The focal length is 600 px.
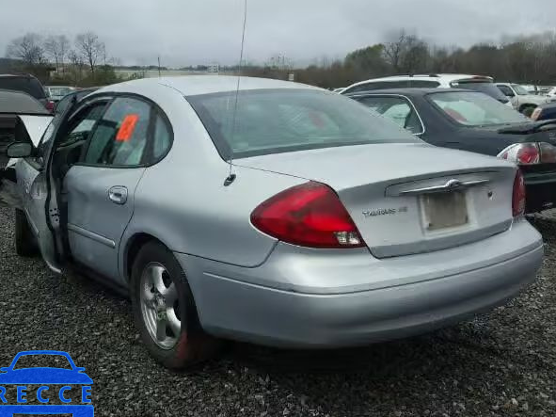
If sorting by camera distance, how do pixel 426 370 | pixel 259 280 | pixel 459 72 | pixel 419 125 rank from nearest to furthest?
pixel 259 280 → pixel 426 370 → pixel 419 125 → pixel 459 72

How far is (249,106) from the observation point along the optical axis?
10.4ft

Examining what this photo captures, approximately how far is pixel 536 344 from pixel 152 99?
2.46m

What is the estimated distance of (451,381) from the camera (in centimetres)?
282

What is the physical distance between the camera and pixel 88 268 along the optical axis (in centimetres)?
369

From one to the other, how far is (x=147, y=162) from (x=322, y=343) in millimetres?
1396

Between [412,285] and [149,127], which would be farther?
[149,127]

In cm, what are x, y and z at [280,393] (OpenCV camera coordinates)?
(1, 84, 271)

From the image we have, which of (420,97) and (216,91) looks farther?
(420,97)

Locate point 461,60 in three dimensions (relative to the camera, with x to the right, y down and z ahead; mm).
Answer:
(6661, -5363, 21662)

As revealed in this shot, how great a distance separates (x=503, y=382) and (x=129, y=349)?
190cm

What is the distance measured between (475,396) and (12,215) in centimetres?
584

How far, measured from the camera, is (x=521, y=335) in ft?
10.9

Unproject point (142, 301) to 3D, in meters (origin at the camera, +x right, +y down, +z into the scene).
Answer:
(-0.70, 0.48, 3.09)

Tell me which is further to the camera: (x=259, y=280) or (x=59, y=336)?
(x=59, y=336)

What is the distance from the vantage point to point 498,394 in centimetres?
269

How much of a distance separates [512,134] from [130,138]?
10.9 feet

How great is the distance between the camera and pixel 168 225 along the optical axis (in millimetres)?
2735

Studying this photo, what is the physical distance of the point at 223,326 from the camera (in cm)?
251

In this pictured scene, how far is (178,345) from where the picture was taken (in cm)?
280

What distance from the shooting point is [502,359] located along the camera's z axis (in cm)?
304

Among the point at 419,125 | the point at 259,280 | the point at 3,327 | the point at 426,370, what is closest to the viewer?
the point at 259,280

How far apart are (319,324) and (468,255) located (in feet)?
2.51
